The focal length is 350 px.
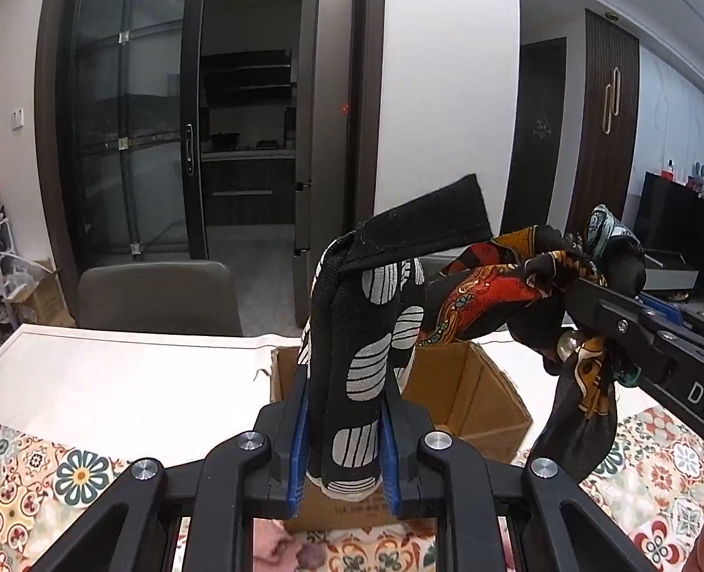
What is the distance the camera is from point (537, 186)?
9.030 ft

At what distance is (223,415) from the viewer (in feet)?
1.49

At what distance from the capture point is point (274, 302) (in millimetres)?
2195

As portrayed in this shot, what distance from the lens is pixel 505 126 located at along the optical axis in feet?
4.16

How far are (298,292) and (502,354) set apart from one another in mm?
1338

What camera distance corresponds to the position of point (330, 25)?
1210mm

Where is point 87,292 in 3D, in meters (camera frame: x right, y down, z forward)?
(-0.556, 0.015, 0.589)

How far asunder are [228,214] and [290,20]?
199.9 cm

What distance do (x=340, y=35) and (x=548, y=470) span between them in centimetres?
161.9

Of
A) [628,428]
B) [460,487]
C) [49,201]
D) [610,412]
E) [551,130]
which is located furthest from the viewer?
[551,130]

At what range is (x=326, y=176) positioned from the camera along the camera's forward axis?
1523 millimetres

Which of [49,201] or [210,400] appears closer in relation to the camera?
[210,400]

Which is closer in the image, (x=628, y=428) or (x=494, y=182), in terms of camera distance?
(x=628, y=428)

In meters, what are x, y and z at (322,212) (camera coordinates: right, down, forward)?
(-0.135, -0.340, 1.597)

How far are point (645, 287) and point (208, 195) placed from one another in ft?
11.40

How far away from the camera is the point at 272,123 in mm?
3170

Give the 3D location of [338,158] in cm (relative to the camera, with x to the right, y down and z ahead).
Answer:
(-5.7, -56.5, 148.3)

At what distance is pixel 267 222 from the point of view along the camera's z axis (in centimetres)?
329.3

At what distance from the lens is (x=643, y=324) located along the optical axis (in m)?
0.10

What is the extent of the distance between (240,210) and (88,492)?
3181 mm

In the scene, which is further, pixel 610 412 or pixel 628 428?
pixel 628 428

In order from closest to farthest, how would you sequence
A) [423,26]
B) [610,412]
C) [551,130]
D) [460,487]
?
[460,487], [610,412], [423,26], [551,130]

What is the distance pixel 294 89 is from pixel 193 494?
3548 mm
